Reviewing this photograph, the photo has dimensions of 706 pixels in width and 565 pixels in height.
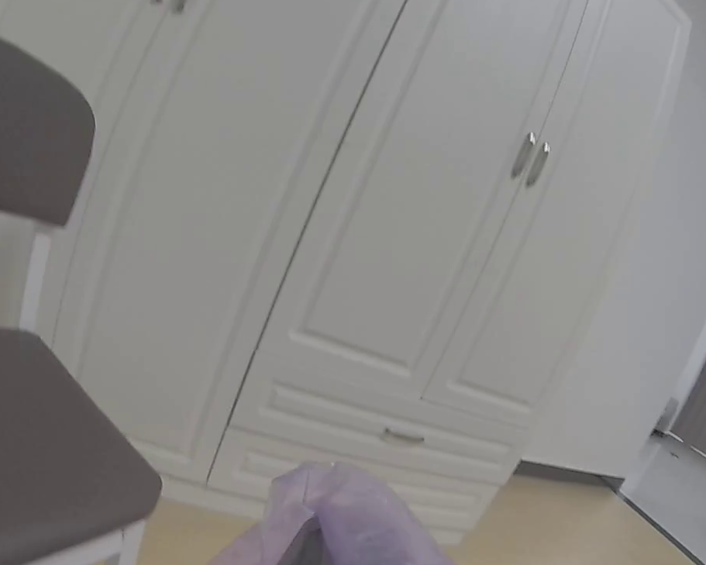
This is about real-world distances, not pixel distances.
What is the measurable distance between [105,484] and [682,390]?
6.703m

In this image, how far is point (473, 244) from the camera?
85.8cm

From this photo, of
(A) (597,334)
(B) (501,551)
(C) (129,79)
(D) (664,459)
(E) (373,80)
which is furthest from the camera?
(D) (664,459)

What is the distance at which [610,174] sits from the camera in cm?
91.3

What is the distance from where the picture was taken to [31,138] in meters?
0.415

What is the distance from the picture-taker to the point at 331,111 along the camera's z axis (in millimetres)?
729

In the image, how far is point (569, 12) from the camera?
799 millimetres

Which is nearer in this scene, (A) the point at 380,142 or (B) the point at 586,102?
(A) the point at 380,142

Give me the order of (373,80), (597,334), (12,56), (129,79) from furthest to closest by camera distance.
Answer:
(597,334), (373,80), (129,79), (12,56)

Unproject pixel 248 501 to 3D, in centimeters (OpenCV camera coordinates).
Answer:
(-25.5, 53.2, 87.3)

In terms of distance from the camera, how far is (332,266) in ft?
2.598

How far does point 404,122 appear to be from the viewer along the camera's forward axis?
766 mm

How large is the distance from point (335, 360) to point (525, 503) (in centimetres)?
130.8

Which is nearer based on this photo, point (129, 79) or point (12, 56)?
point (12, 56)

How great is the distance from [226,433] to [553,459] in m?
1.776

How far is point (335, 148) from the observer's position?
746 mm

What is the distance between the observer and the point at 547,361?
0.980m

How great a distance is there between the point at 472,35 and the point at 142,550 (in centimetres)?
126.5

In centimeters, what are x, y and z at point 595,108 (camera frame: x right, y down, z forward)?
(59.5, -43.7, 86.5)

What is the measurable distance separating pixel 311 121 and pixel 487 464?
955 mm

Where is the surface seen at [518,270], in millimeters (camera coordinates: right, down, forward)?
(384, -32, 899)

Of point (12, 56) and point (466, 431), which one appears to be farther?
point (466, 431)

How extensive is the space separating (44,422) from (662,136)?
143.6 centimetres
